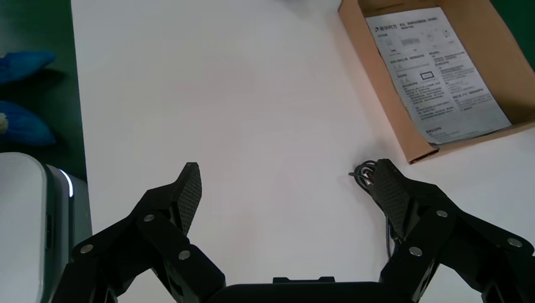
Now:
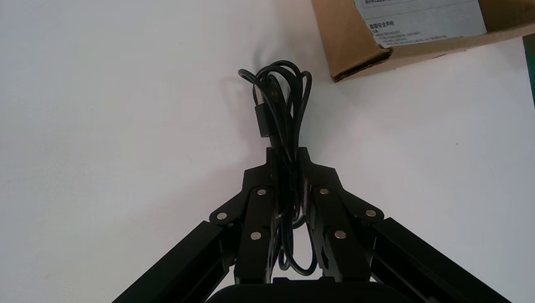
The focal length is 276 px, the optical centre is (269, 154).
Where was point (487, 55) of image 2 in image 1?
[520, 138]
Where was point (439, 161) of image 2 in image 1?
[498, 213]
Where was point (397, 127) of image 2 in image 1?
[457, 190]
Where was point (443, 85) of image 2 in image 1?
[487, 161]
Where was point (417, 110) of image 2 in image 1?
[470, 178]
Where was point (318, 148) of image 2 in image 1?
hidden
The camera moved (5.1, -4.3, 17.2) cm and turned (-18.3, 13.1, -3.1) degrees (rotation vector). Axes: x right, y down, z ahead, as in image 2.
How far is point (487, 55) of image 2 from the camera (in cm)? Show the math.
Same point in image 1: (520, 138)
Lens distortion: small
Corrected for the turn = (520, 138) rotated by (18.3, -13.1, 3.1) degrees = (436, 66)
Shift in x = 436 - 487 = -51 px
Pixels from centre = 436 - 269 = 167 px
Depth = (focal length * move right - pixels from centre * move ahead) / shift = (276 * 5.1 - 167 * 17.2) / (-51) = (1407.6 - 2872.4) / (-51) = -1464.8 / (-51) = 28.7 cm
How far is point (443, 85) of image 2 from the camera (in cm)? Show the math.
Same point in image 1: (487, 161)
Lens distortion: small
Corrected for the turn = (487, 161) rotated by (18.3, -13.1, 3.1) degrees = (406, 85)
Shift in x = 406 - 443 = -37 px
Pixels from centre = 406 - 269 = 137 px
Depth = (focal length * move right - pixels from centre * move ahead) / shift = (276 * 5.1 - 137 * 17.2) / (-37) = (1407.6 - 2356.4) / (-37) = -948.8 / (-37) = 25.6 cm
